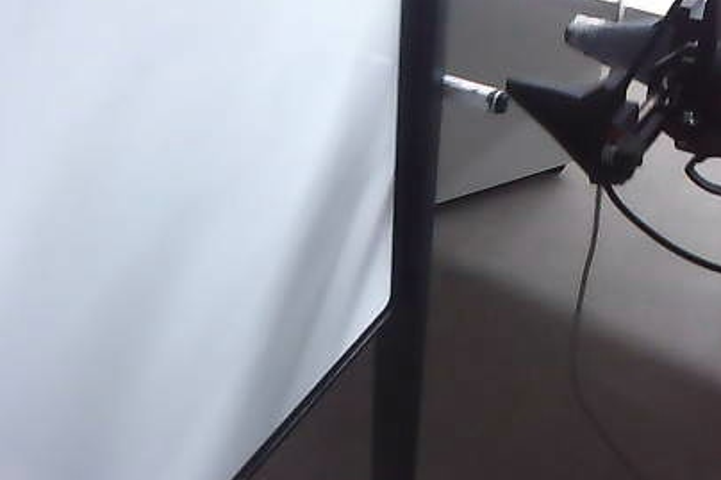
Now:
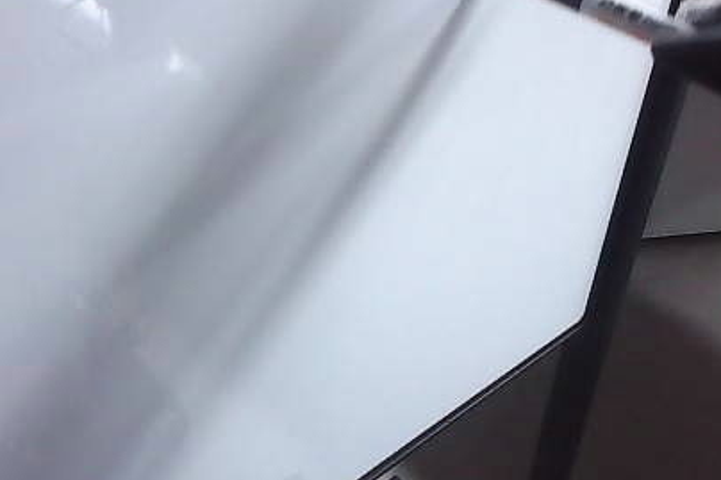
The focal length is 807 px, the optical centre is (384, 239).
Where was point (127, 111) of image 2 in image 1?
out of view
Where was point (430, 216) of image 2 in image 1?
[135, 210]
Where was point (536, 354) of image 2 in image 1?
[343, 359]
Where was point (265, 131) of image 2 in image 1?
out of view
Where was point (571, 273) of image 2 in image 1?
[364, 252]
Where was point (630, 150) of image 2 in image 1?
[400, 85]
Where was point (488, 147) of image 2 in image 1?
[199, 94]
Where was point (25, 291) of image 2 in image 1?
out of view
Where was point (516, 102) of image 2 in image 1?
[226, 24]
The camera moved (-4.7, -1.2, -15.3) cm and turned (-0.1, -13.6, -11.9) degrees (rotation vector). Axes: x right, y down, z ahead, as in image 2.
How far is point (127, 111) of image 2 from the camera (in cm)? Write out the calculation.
In image 1: out of view, so can't triangulate
Depth ≈ 32.8 cm
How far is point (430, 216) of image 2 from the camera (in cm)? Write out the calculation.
In image 1: (135, 210)
Lens distortion: small
With the camera's turn undone = (135, 210) rotated by (0.1, 13.6, 11.9) degrees = (343, 181)
Parallax in x = 343 − 430 = -87 px
Pixels from centre = 343 − 384 = -41 px
Depth = (focal length × move right − pixels from centre × move ahead) ÷ parallax = (807 × (-4.7) − (-41) × (-15.3)) ÷ (-87) = (-3792.9 − 627.3) ÷ (-87) = -4420.2 ÷ (-87) = 50.8 cm
